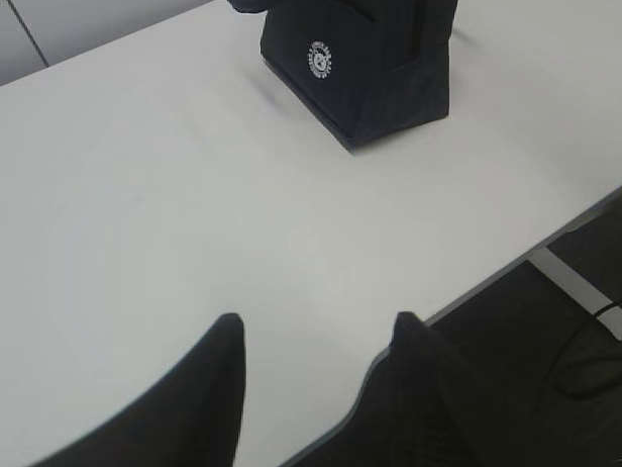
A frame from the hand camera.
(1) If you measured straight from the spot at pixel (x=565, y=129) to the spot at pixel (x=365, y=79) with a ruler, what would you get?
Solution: 22.0cm
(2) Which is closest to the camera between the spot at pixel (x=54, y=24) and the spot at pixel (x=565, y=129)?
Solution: The spot at pixel (x=565, y=129)
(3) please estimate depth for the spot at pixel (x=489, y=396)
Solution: 8.4cm
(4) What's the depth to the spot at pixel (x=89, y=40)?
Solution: 69.6cm
